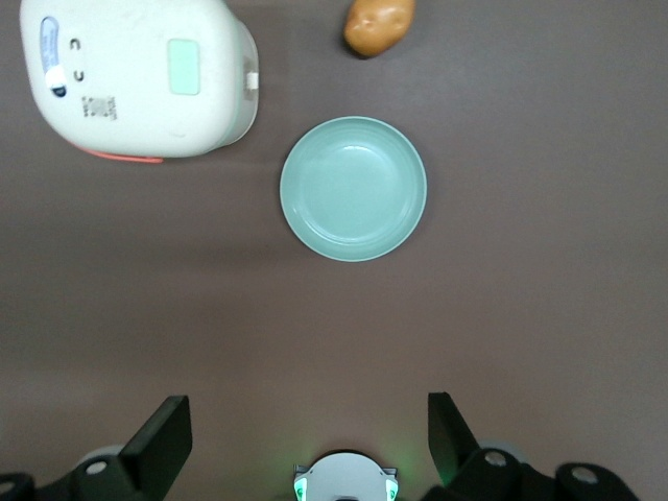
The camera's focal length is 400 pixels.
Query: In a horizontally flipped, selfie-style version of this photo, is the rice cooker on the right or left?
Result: Right.
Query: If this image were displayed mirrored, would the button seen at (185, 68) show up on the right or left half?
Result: Right.
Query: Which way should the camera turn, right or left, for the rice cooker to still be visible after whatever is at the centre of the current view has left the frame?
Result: Left.
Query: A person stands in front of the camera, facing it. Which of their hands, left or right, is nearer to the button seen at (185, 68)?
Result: Right.
